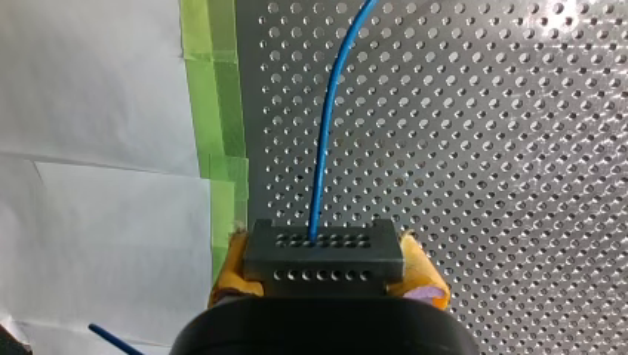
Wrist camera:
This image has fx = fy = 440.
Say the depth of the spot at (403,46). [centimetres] I'd estimate 39.5cm.
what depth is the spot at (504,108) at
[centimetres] Approximately 40.8cm.
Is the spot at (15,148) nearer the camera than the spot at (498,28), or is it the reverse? It looks like the spot at (498,28) is nearer.
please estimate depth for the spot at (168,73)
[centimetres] Its depth is about 42.4cm.
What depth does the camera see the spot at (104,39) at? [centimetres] Maybe 41.8cm.
